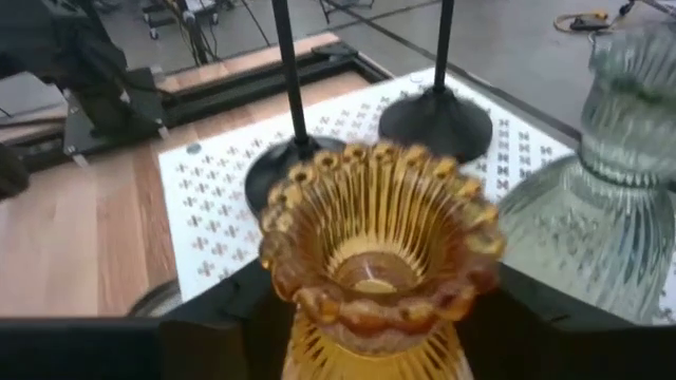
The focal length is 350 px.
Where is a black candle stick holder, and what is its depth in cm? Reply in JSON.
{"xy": [433, 119], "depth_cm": 19.7}
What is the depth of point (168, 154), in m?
0.223
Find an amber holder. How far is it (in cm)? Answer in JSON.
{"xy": [383, 242], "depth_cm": 8.7}
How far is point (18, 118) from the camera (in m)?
0.535
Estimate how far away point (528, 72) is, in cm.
225.1
